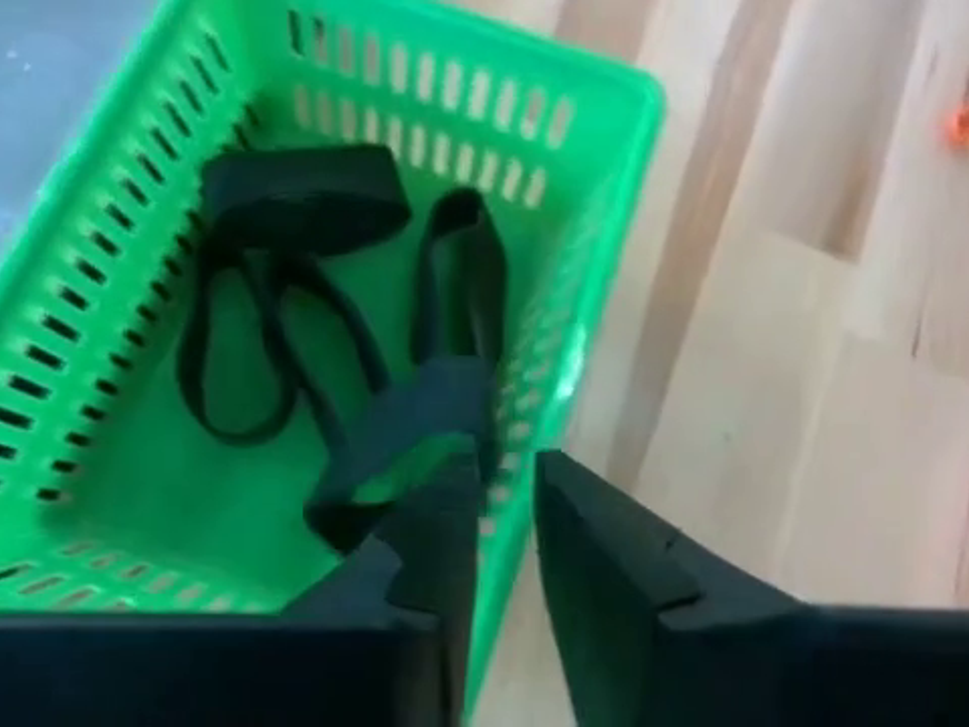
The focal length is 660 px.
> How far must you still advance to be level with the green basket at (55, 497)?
approximately 40 millimetres
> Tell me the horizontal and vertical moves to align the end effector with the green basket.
left by 106 millimetres, down by 27 millimetres
